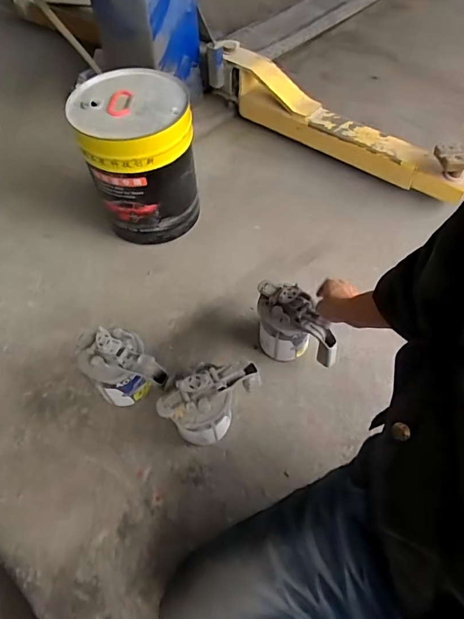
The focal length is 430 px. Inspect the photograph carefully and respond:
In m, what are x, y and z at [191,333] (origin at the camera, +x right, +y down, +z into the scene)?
(-0.092, 0.053, 0.985)

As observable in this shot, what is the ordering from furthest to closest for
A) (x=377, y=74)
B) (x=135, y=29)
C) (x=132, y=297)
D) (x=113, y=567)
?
(x=377, y=74) > (x=135, y=29) > (x=132, y=297) > (x=113, y=567)

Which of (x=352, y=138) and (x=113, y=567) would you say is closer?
(x=113, y=567)

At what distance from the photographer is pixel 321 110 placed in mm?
1201

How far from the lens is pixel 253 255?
110.0 cm

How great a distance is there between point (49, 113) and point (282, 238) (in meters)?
0.744

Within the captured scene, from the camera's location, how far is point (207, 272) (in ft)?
3.505

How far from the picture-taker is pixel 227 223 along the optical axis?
3.736ft

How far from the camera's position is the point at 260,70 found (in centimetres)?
121.3

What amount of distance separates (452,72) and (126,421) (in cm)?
155.2

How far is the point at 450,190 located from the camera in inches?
42.80

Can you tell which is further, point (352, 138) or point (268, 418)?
point (352, 138)

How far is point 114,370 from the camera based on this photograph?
78.1 cm

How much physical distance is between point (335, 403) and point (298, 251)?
406 millimetres

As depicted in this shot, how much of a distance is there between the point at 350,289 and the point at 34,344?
688 mm

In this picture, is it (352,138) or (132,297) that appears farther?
(352,138)

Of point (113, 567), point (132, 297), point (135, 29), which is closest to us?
point (113, 567)

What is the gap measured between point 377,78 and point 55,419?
1.462 meters

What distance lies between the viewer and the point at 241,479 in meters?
0.828

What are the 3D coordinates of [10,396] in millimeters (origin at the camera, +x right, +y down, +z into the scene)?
(-457, 177, 919)

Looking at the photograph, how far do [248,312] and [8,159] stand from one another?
80.1 centimetres

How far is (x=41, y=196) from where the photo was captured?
1184 millimetres

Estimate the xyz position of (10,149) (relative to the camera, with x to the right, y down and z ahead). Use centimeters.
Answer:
(-61.5, -44.5, 117.6)
